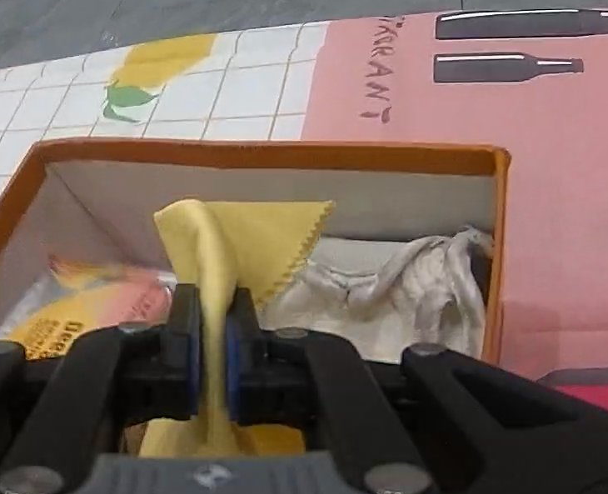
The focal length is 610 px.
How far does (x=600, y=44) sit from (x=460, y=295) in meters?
0.25

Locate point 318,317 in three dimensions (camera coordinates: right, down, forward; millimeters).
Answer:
(6, 27, 240)

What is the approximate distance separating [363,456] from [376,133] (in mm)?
314

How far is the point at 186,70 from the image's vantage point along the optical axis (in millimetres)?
442

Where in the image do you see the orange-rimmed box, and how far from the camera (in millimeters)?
(268,153), 234 millimeters

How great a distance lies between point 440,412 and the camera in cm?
7.6

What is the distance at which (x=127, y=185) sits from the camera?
0.900 ft

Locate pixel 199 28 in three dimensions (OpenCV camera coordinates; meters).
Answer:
(-0.201, -0.427, 1.164)

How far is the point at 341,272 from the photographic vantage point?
9.36 inches

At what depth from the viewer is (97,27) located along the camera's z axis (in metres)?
1.27

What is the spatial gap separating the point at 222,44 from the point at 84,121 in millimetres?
119

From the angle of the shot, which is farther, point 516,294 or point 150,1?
point 150,1

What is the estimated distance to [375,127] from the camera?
0.37m

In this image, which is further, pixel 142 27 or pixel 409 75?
pixel 142 27

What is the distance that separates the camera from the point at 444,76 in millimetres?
373

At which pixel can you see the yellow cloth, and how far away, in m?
(226,243), 0.143 m

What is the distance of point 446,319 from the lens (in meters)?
0.21

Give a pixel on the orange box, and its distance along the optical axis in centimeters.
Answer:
[500, 243], 18.6 centimeters

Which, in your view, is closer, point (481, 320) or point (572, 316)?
point (481, 320)

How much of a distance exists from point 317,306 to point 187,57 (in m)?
0.28
